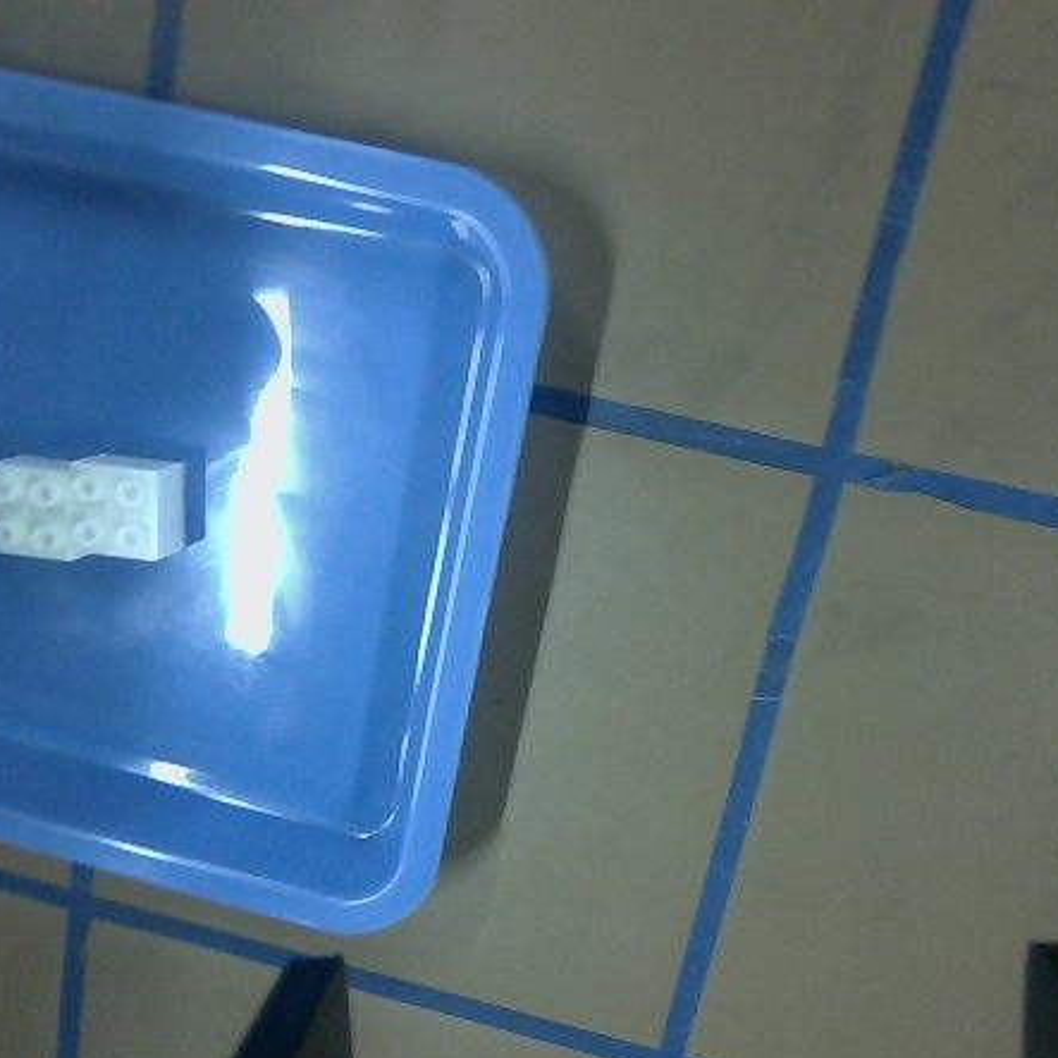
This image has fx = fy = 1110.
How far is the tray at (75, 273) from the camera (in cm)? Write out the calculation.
Real size ~ 26.7 cm
Edges: (55, 851), (200, 113)
Size in the image = sqrt((200 - 55)**2 + (851 - 113)**2) = 752 px
Depth = focal length * real size / size in the image = 1110 * 26.7 / 752 = 39.4 cm
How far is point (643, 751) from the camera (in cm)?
40.0
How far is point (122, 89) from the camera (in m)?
0.37
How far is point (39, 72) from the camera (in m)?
0.37
